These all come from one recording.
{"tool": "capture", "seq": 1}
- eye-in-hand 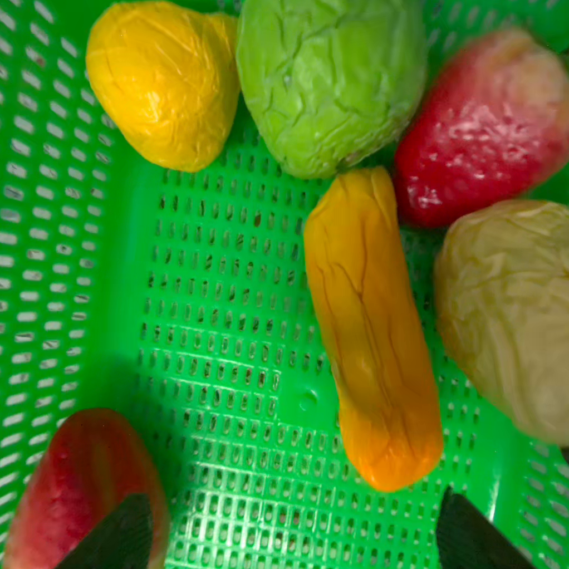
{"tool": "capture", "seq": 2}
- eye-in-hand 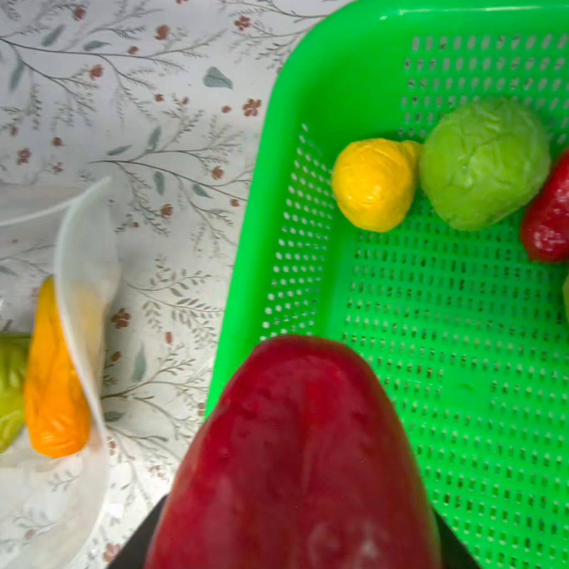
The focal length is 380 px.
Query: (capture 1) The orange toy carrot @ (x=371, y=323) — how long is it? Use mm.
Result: 115
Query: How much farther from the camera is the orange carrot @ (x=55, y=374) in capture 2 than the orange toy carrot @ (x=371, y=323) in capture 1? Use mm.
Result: 122
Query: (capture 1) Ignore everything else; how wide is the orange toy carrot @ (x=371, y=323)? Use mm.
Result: 38
